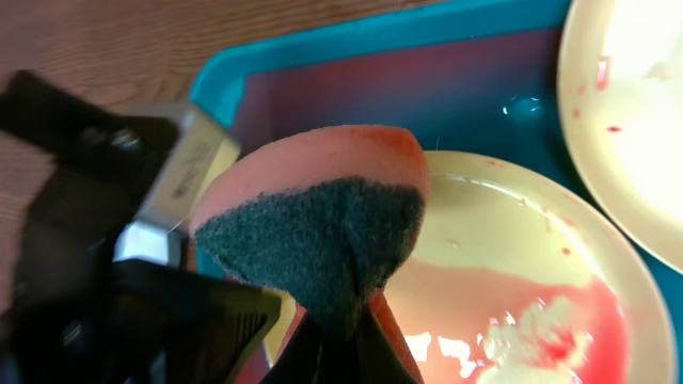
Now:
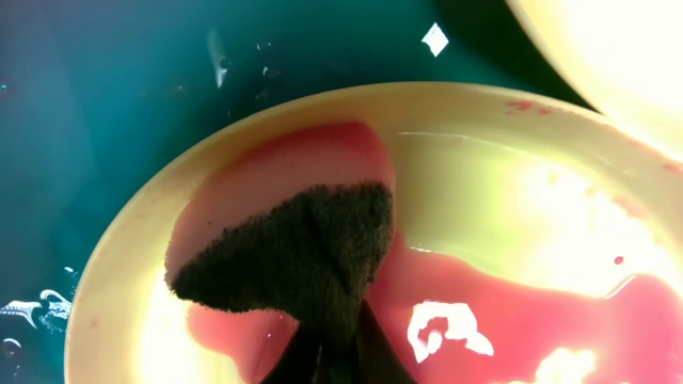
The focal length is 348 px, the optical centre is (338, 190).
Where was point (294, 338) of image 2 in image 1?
on the gripper
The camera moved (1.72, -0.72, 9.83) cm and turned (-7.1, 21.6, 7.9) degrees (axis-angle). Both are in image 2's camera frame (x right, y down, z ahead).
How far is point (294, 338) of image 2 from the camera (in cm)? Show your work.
In image 1: it moves with the camera, so can't triangulate
Depth by eye ≈ 7.0 cm
